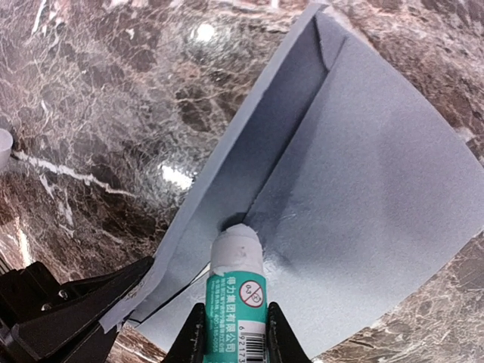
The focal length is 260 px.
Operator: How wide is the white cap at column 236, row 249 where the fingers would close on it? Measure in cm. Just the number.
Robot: 2.0
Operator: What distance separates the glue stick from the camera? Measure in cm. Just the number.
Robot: 8.0
